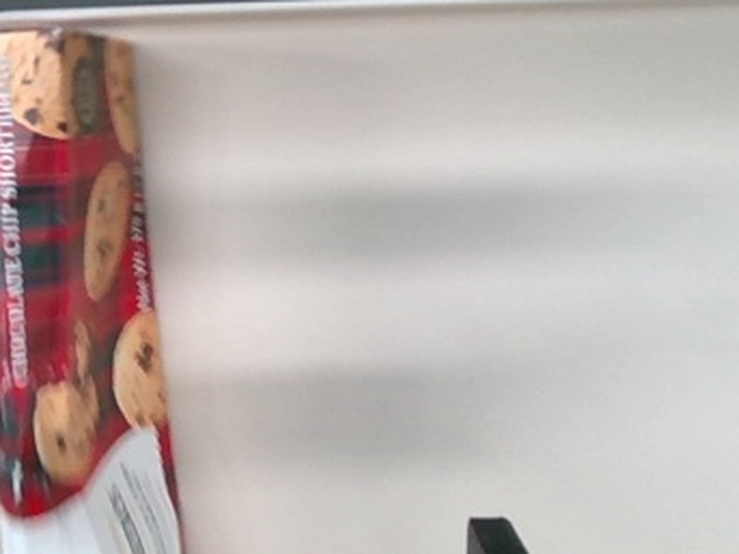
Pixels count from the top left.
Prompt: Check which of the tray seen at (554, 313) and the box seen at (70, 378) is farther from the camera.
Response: the tray

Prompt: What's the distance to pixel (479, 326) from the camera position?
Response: approximately 34.3 centimetres

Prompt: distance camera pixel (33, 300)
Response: approximately 23.2 centimetres

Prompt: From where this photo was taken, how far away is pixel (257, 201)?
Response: approximately 32.3 centimetres

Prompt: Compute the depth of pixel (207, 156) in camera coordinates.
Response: approximately 31.8 centimetres

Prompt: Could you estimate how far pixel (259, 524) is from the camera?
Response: approximately 35.1 centimetres

